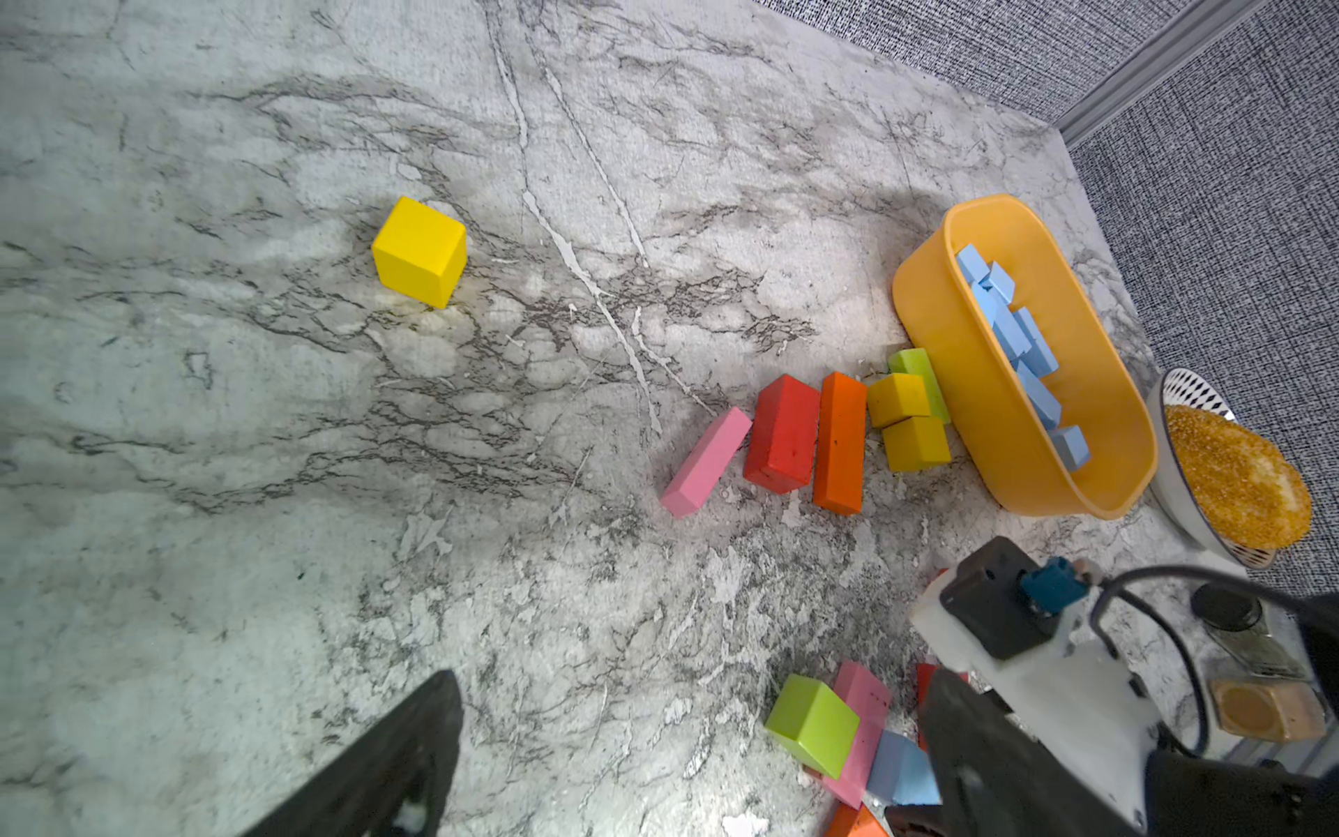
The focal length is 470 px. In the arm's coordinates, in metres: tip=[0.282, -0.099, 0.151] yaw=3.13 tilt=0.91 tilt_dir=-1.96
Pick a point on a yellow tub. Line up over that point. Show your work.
Yellow tub: at (1006, 440)
Going straight down, the gripper lands at: (554, 645)
Gap right in the picture ~ 0.298 m
Gap up in the picture ~ 0.120 m
Picture right, in the arm's axes = (cos(yaw), sin(yaw)) = (cos(3.13), sin(3.13)) = (-1.000, 0.012)
Picture up, in the arm's axes = (-sin(yaw), cos(yaw)) = (-0.012, -1.000)
Move = gap right * picture right + gap up * picture up = 0.298 * (-1.000, 0.012) + 0.120 * (-0.012, -1.000) = (-0.299, -0.116) m
New position = tip + move = (0.282, -0.099) + (-0.299, -0.116) = (-0.017, -0.215) m
Length of the move = sqrt((-0.299)**2 + (-0.116)**2) = 0.321 m
Already lined up (within 0.02 m)? 0.321 >= 0.02, so no
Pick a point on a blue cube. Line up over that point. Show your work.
Blue cube: at (1076, 451)
Going straight down, the gripper lands at: (554, 645)
Gap right in the picture ~ 0.399 m
Gap up in the picture ~ 0.128 m
Picture right, in the arm's axes = (cos(yaw), sin(yaw)) = (cos(3.13), sin(3.13)) = (-1.000, 0.012)
Picture up, in the arm's axes = (-sin(yaw), cos(yaw)) = (-0.012, -1.000)
Move = gap right * picture right + gap up * picture up = 0.399 * (-1.000, 0.012) + 0.128 * (-0.012, -1.000) = (-0.401, -0.123) m
New position = tip + move = (0.282, -0.099) + (-0.401, -0.123) = (-0.119, -0.222) m
Length of the move = sqrt((-0.401)**2 + (-0.123)**2) = 0.419 m
Already lined up (within 0.02 m)? 0.419 >= 0.02, so no
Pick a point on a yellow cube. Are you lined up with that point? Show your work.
Yellow cube: at (420, 239)
Going straight down, the gripper lands at: (554, 645)
Gap right in the picture ~ -0.081 m
Gap up in the picture ~ 0.159 m
Picture right, in the arm's axes = (cos(yaw), sin(yaw)) = (cos(3.13), sin(3.13)) = (-1.000, 0.012)
Picture up, in the arm's axes = (-sin(yaw), cos(yaw)) = (-0.012, -1.000)
Move = gap right * picture right + gap up * picture up = -0.081 * (-1.000, 0.012) + 0.159 * (-0.012, -1.000) = (0.079, -0.160) m
New position = tip + move = (0.282, -0.099) + (0.079, -0.160) = (0.361, -0.259) m
Length of the move = sqrt(0.079**2 + (-0.160)**2) = 0.178 m
Lined up (within 0.02 m)? 0.178 >= 0.02, so no
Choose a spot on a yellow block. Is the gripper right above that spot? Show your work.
Yellow block: at (913, 440)
Going straight down, the gripper lands at: (554, 645)
Gap right in the picture ~ 0.221 m
Gap up in the picture ~ 0.114 m
Picture right, in the arm's axes = (cos(yaw), sin(yaw)) = (cos(3.13), sin(3.13)) = (-1.000, 0.012)
Picture up, in the arm's axes = (-sin(yaw), cos(yaw)) = (-0.012, -1.000)
Move = gap right * picture right + gap up * picture up = 0.221 * (-1.000, 0.012) + 0.114 * (-0.012, -1.000) = (-0.222, -0.111) m
New position = tip + move = (0.282, -0.099) + (-0.222, -0.111) = (0.060, -0.210) m
Length of the move = sqrt((-0.222)**2 + (-0.111)**2) = 0.248 m
Lined up (within 0.02 m)? 0.248 >= 0.02, so no
